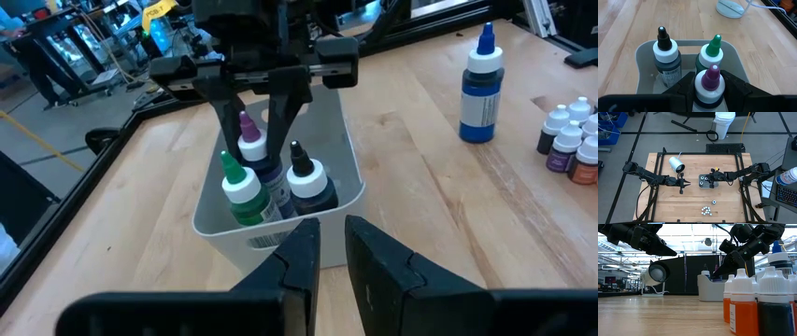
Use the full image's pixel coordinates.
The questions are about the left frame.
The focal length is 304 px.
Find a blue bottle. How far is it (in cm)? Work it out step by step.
Pixel: (479, 86)
Endpoints: (472, 141), (491, 24)
Size in the image = sqrt((491 - 472)^2 + (141 - 24)^2) = 119 px
True size ≈ 11.6 cm
Distance from the camera = focal length * true size / size in the image = 304 * 11.6 / 119 = 29.6 cm
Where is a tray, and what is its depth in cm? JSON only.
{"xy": [210, 222], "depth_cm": 25.4}
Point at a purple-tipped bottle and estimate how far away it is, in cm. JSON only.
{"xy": [249, 147], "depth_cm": 24.6}
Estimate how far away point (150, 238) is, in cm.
35.8
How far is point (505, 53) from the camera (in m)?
0.43
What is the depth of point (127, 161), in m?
0.52
